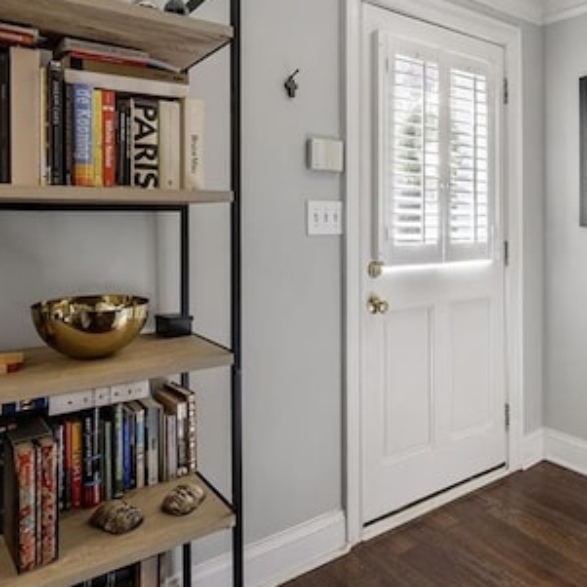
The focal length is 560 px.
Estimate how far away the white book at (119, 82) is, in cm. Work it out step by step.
Edges: (63, 77), (188, 91)
Physical span ≈ 28.4 cm
Span in the image = √((188 - 63)² + (91 - 77)²) = 126 px
Distance = focal length · physical span / span in the image = 560 · 28.4 / 126 = 126.2 cm
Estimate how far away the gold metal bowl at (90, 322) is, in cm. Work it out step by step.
Edges: (31, 323), (148, 316)
Physical span ≈ 25.2 cm
Span in the image = √((148 - 31)² + (323 - 316)²) = 117 px
Distance = focal length · physical span / span in the image = 560 · 25.2 / 117 = 120.6 cm
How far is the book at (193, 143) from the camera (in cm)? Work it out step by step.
Edges: (193, 98), (193, 189)
Physical span ≈ 21.8 cm
Span in the image = 189 - 98 = 91 px
Distance = focal length · physical span / span in the image = 560 · 21.8 / 91 = 134.2 cm
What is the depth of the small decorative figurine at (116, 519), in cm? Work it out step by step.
Edges: (89, 517), (144, 517)
Physical span ≈ 11.9 cm
Span in the image = 144 - 89 = 55 px
Distance = focal length · physical span / span in the image = 560 · 11.9 / 55 = 121.2 cm
